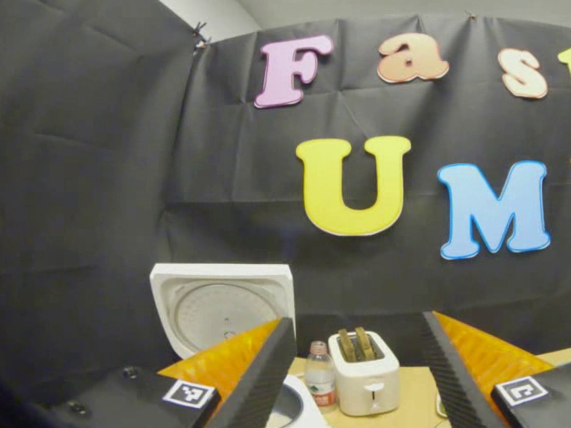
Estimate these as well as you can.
Of the surface at (167, 67) and the surface at (131, 46), which one is farther from the camera? Use a full sentence.
Between the surface at (167, 67) and the surface at (131, 46), the one that lies farther from the camera is the surface at (167, 67).

Is the surface at (252, 222) at less than 43 cm from the camera? Write 1 for yes and 0 for no.
0

What's the camera depth reading for the surface at (253, 226) (cm)? Use a full sentence.
The camera sees the surface at (253, 226) at a depth of 95.5 cm.

Could you work out the distance between the surface at (190, 192) and the surface at (176, 244) (cm)? Use a full sentence.
The distance from the surface at (190, 192) to the surface at (176, 244) is 22.6 cm.

does the surface at (325, 288) sit further than 43 cm away from the lens
Write 1 for yes and 0 for no.
1

Depth of the surface at (190, 192) from the viewer (cm)? Use a full sentence.
Looking through the camera, the surface at (190, 192) is about 104.7 cm away.

